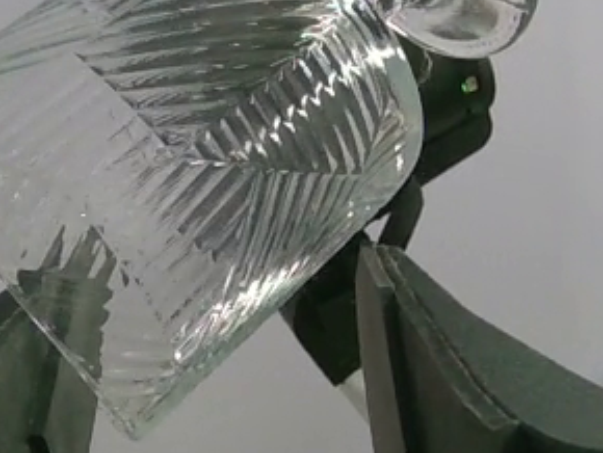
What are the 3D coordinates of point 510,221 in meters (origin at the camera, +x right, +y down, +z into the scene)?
(0.208, -0.006, 0.826)

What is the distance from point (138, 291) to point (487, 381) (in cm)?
5.0

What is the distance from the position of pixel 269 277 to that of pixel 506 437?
66 mm

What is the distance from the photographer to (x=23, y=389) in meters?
0.092

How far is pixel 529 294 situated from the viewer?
2.782ft

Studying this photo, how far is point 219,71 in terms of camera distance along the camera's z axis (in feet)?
0.389

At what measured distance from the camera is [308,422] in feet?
2.812

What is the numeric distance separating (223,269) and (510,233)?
742 millimetres

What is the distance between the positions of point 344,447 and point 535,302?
24.8 centimetres

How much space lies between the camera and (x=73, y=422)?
0.115 m

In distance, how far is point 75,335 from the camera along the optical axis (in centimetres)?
11.4

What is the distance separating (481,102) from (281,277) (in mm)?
253

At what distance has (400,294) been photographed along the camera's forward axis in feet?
0.376

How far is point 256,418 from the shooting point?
0.847 m

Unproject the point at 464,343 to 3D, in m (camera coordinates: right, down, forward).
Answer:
(0.019, 0.014, 0.098)

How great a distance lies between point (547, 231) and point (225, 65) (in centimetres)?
76.2

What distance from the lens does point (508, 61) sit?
78.8cm

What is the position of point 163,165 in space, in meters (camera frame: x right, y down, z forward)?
(-0.019, -0.009, 0.113)
